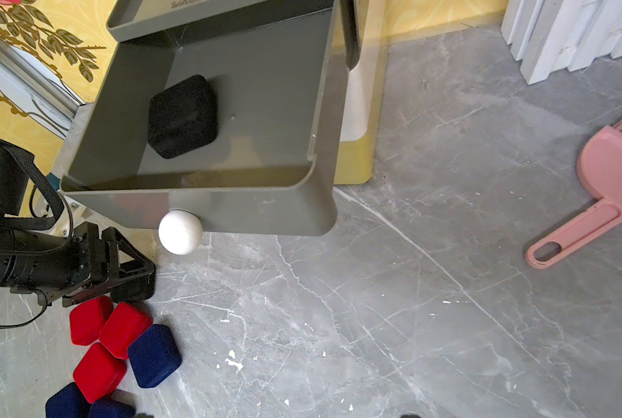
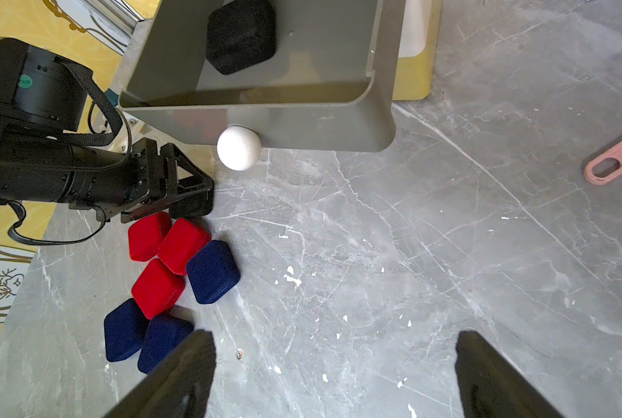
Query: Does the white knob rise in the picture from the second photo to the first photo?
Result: No.
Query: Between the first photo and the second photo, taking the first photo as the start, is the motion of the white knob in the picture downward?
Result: No.
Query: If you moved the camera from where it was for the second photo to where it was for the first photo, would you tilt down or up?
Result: Up.
